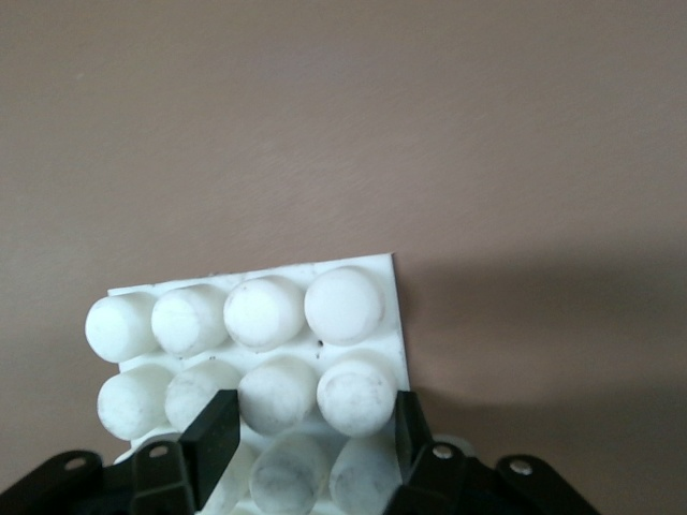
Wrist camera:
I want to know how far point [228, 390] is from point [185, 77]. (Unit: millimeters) ~131 millimeters
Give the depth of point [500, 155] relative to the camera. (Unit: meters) ~0.147 meters
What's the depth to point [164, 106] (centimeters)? ~18.1 centimeters
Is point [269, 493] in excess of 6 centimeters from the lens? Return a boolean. true
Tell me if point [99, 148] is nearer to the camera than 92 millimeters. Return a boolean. false
